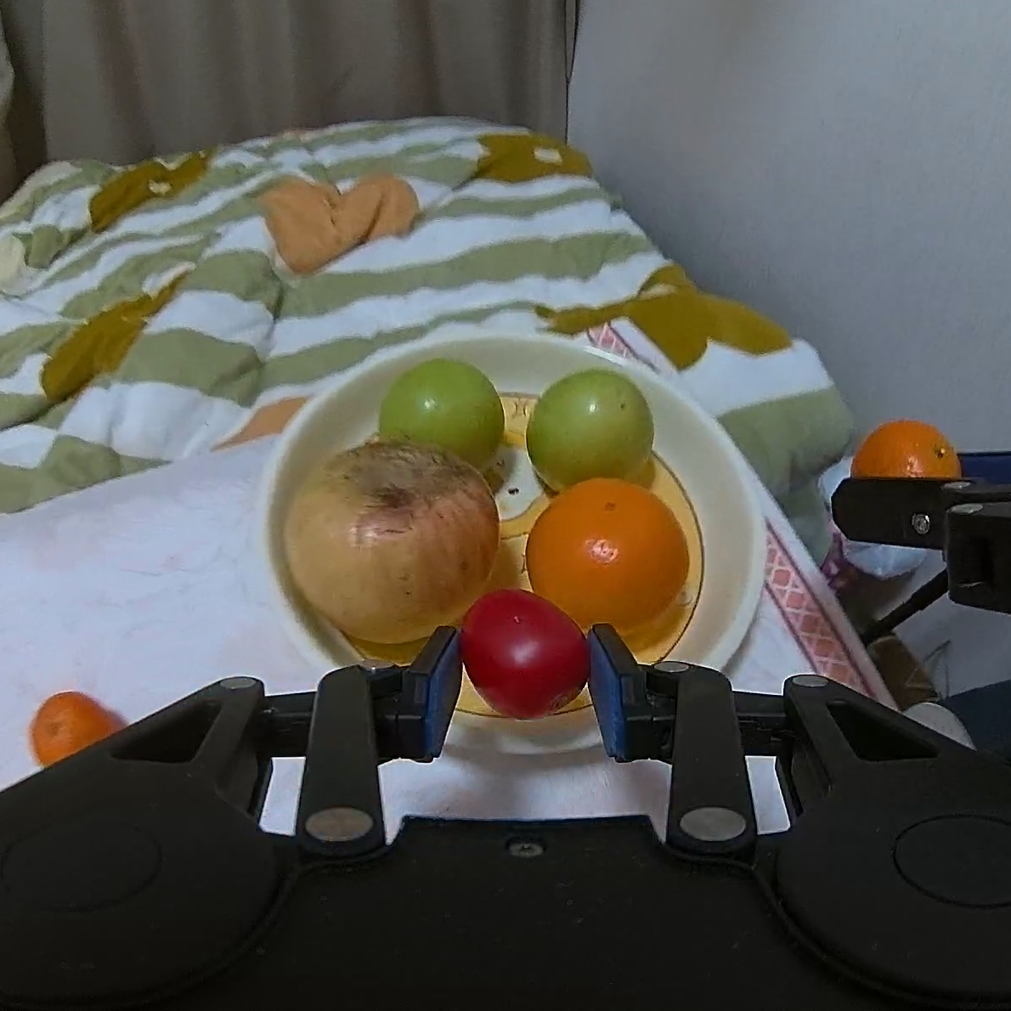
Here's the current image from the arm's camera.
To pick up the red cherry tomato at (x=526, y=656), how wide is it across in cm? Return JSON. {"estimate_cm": 2.7}
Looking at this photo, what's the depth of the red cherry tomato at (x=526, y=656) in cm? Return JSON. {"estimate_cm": 13.7}
